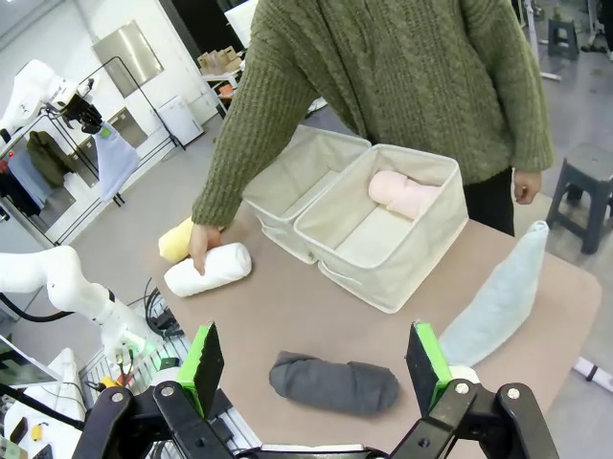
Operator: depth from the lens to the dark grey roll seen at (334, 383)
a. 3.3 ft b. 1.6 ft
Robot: b. 1.6 ft
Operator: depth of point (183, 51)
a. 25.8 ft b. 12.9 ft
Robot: b. 12.9 ft
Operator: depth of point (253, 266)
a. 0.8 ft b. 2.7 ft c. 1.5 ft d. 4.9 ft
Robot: b. 2.7 ft
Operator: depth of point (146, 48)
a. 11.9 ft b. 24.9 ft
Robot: a. 11.9 ft
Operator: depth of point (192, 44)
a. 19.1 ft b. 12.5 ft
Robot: b. 12.5 ft
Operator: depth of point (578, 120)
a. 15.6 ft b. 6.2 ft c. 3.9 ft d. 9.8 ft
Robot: b. 6.2 ft
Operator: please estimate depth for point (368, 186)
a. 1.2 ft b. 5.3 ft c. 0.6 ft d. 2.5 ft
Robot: d. 2.5 ft
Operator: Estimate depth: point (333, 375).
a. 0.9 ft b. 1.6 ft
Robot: b. 1.6 ft
